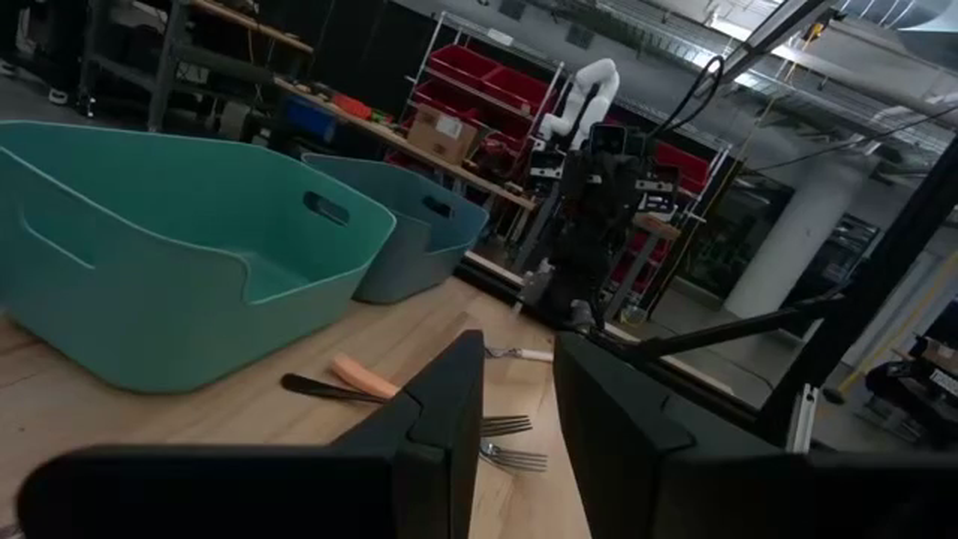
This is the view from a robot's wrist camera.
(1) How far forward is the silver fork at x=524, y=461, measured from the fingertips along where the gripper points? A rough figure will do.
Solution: Around 24cm forward.
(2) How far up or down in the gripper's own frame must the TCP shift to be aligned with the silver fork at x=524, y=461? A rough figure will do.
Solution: You'd move 24cm down.
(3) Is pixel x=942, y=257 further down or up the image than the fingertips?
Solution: In the image, pixel x=942, y=257 appears further up.
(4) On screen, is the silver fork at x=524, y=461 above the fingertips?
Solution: No.
